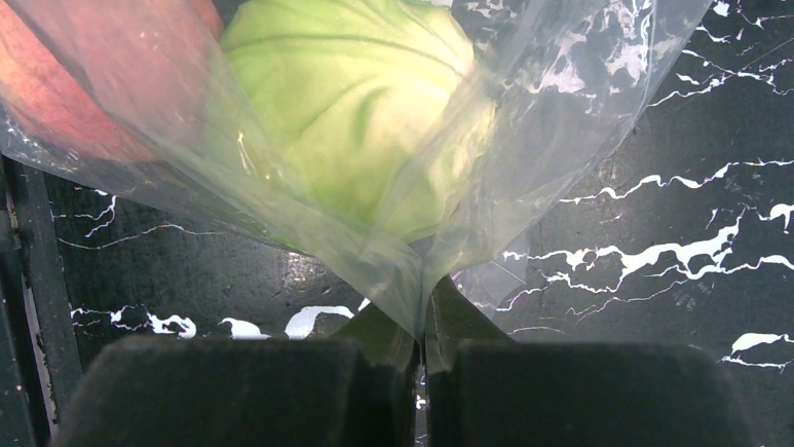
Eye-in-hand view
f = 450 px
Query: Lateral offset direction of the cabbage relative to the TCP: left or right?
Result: left
